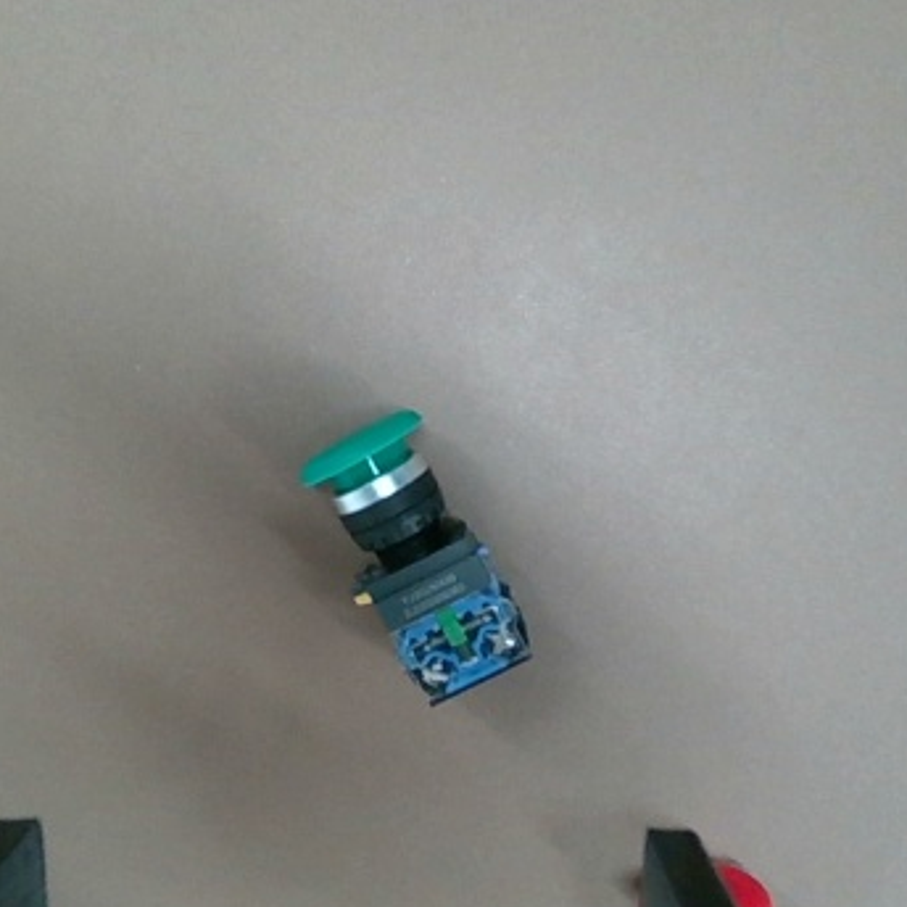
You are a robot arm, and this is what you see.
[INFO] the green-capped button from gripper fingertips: 5 inches
